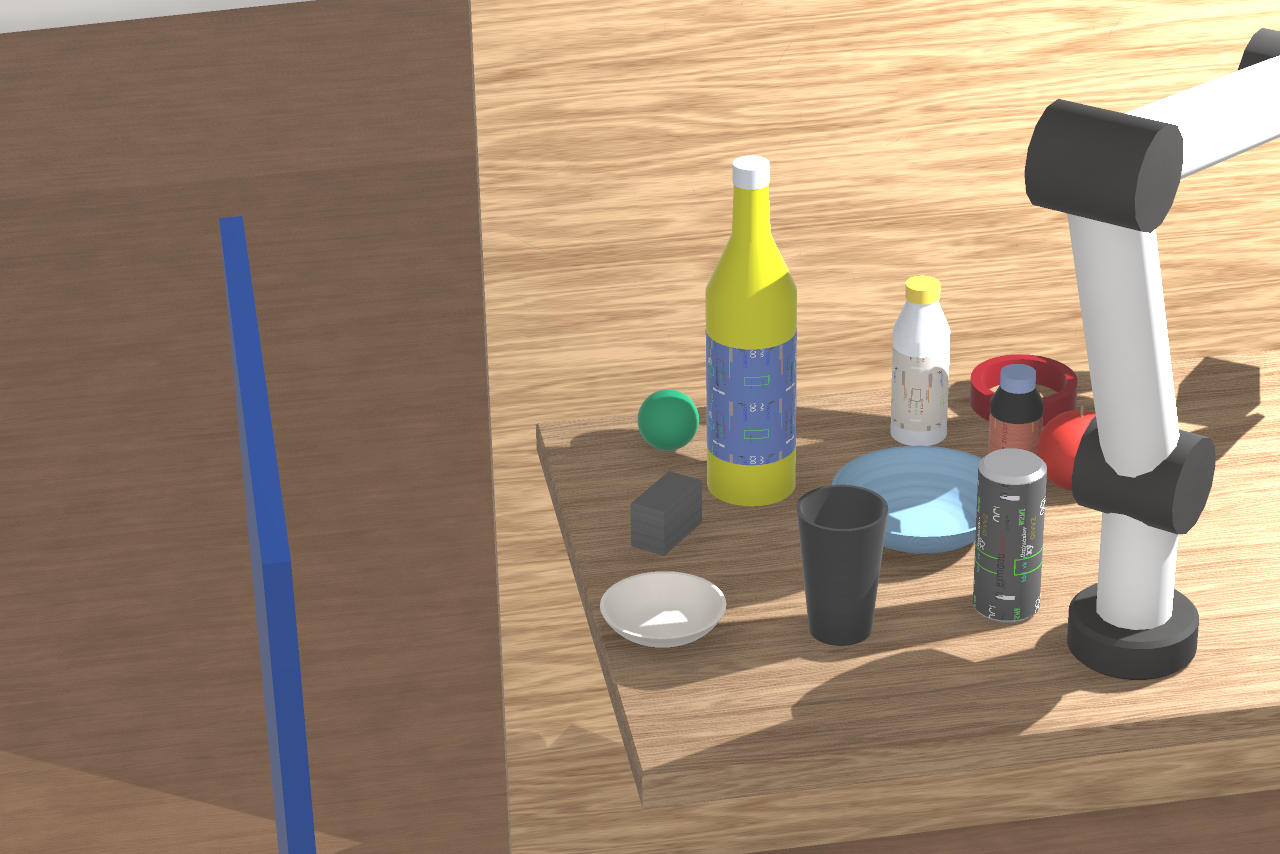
### What distance separates the can at (1009, 535) from the block at (666, 513) in m? Round it.
roughly 0.3 m

### From where this photo was taken, how far away is the block at (666, 513) in m? Round it.
roughly 2.5 m

### Is it the case that the bottle at (751, 354) is closer to the camera than the surface at (1065, 60)? Reply YES or NO.
YES

### Find the distance between the can at (1009, 535) and the camera. In m, please. Round it.
roughly 2.4 m

### camera to the surface at (442, 556) distance pls
In m, please. Round it.
roughly 3.9 m

### Which is at a greater distance from the camera, the surface at (656, 606) or the surface at (354, 533)?
the surface at (354, 533)

